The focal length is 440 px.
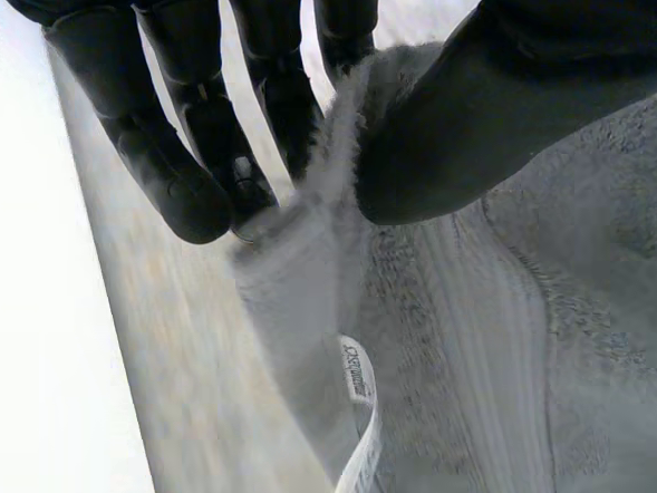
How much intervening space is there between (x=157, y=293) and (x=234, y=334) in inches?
5.17

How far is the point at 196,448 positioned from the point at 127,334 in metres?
0.186

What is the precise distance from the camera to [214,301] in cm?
60.7

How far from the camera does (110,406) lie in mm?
533

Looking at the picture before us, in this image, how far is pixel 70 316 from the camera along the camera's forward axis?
535 mm

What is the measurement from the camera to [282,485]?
1.724ft

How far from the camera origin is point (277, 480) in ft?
1.733

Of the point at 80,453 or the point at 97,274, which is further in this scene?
the point at 97,274

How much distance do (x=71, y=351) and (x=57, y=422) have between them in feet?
0.299

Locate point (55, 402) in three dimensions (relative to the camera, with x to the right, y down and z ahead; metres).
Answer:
(-0.288, 0.164, 0.455)

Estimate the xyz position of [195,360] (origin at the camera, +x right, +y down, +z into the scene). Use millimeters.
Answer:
(-178, 154, 586)

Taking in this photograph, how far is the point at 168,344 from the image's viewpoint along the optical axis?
59.8 cm

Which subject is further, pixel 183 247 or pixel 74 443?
pixel 183 247

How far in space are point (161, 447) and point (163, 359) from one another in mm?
111

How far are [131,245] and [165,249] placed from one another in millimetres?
57

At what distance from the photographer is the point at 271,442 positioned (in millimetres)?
542

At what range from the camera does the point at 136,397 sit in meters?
0.580

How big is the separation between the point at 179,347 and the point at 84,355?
11.5 cm

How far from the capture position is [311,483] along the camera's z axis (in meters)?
0.523

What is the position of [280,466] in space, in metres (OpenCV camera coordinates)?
(-0.059, 0.270, 0.533)
